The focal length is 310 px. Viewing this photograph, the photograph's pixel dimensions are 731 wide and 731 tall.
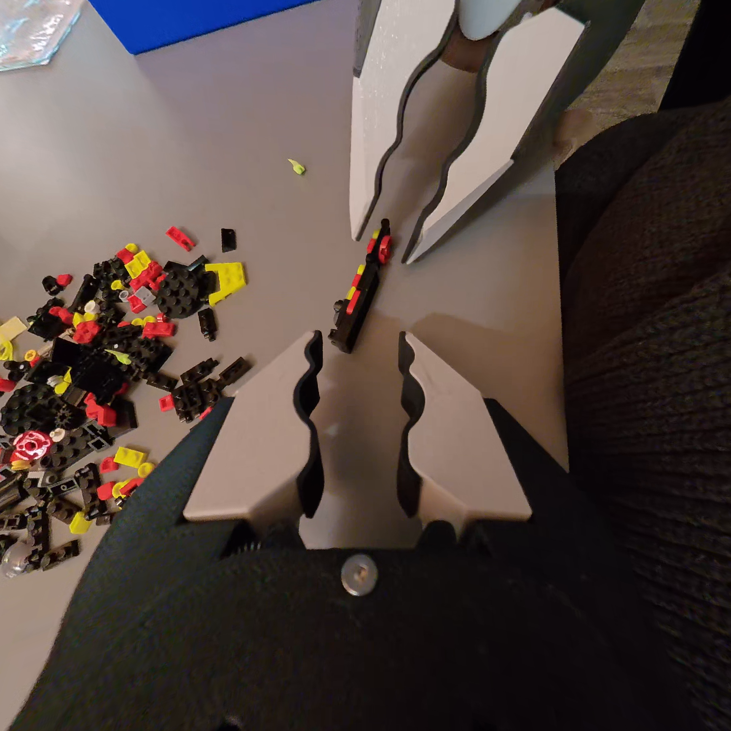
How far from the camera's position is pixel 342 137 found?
8.76 inches

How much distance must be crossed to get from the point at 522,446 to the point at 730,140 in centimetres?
16.5

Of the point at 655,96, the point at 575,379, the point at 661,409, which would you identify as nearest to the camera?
the point at 661,409

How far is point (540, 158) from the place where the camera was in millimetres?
192

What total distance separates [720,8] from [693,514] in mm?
339

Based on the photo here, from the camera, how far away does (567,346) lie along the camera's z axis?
14.9cm

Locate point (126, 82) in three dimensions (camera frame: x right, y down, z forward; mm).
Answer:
(-221, -261, 283)

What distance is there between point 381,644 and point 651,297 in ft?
0.456

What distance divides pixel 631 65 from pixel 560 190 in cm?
160.7

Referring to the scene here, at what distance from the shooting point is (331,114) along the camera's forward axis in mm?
232

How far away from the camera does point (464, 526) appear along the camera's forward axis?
64 mm

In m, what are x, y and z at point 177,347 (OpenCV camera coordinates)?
(-0.115, -0.011, 0.187)

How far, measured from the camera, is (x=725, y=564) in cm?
7.2

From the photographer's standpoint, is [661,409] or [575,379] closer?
[661,409]

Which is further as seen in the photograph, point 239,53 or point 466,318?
point 239,53

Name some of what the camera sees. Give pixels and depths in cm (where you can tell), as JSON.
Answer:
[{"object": "grey table", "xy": [197, 138], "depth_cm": 24.4}, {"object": "clear plastic bag", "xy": [31, 35]}, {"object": "blue bin", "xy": [197, 19], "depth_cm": 27.8}]

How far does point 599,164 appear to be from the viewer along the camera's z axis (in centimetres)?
18.4

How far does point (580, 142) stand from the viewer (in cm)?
19.5
